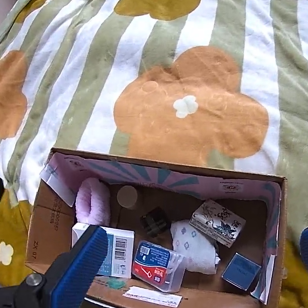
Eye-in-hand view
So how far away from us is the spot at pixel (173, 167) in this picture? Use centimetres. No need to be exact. 26 centimetres.
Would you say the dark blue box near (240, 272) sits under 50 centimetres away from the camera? Yep.
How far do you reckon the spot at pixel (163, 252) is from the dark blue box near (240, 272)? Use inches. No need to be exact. 4 inches.
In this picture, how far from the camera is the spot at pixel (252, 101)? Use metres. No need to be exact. 0.36 metres.
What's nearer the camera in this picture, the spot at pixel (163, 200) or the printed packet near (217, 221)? The printed packet near (217, 221).
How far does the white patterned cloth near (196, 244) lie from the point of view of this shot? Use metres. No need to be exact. 0.27 metres.
